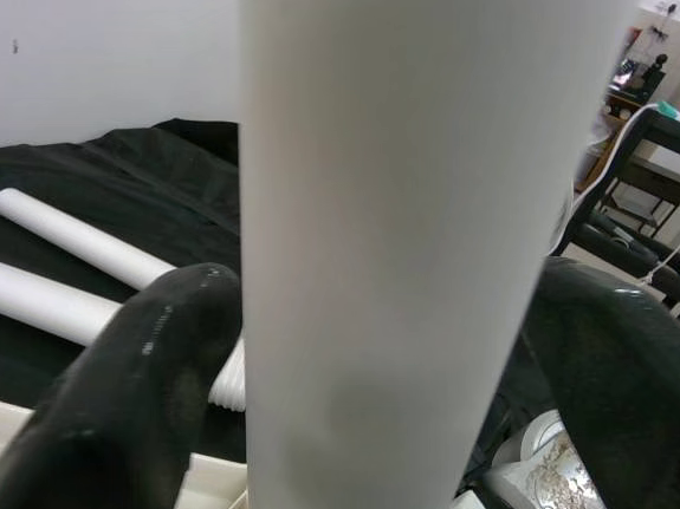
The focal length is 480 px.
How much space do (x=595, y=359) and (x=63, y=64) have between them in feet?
1.826

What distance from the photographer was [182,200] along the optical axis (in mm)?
539

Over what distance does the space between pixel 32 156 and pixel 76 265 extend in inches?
5.94

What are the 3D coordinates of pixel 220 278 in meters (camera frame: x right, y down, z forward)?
(-0.022, 0.004, 0.089)

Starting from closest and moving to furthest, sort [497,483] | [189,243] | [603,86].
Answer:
[603,86] → [497,483] → [189,243]

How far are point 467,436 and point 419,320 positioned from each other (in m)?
0.033

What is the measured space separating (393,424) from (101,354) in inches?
1.64

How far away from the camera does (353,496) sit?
0.077 metres

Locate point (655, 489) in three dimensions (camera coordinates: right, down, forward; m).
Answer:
(0.041, 0.031, 0.064)

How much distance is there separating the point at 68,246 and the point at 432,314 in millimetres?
422

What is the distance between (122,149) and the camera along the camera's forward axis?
56.6 centimetres

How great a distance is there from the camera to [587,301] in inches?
3.03

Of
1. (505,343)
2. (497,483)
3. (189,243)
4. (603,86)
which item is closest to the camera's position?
(603,86)

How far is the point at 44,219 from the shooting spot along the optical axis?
1.349 feet

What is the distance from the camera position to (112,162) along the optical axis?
1.778 ft

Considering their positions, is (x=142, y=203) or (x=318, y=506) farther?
(x=142, y=203)

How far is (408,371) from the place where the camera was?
65mm

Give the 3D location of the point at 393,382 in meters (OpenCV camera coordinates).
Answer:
(0.007, 0.017, 0.066)

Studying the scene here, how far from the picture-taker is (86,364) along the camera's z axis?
63mm

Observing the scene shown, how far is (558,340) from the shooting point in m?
0.080

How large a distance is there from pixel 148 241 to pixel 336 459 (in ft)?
1.440

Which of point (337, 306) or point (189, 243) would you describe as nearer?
point (337, 306)
